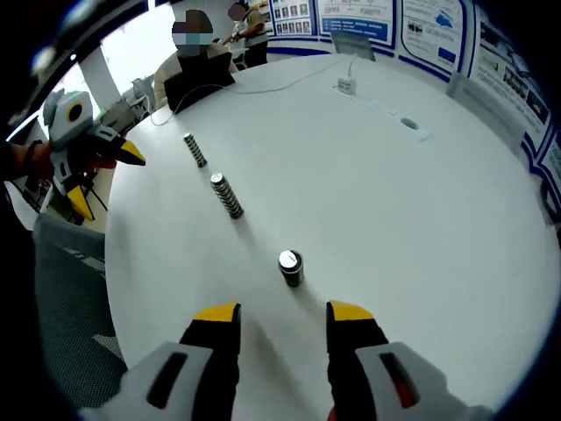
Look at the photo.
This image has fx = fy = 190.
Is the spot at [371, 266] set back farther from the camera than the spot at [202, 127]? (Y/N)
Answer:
N.
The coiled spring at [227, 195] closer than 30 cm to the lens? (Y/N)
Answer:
Y.
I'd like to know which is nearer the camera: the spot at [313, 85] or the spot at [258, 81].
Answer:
Looks like the spot at [313, 85].
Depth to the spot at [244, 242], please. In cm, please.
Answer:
Its depth is about 18.0 cm.
